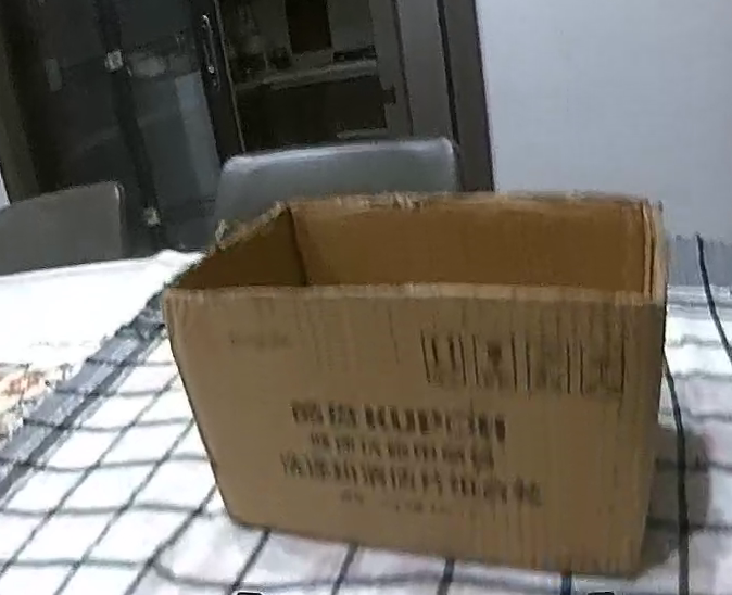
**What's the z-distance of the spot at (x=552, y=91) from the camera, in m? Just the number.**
1.387

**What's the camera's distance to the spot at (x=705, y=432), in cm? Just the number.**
38.3

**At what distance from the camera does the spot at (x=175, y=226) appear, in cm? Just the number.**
201.8

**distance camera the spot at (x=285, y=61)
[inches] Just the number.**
154.0

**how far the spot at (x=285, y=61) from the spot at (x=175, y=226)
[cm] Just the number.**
225.7

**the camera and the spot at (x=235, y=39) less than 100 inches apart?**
no

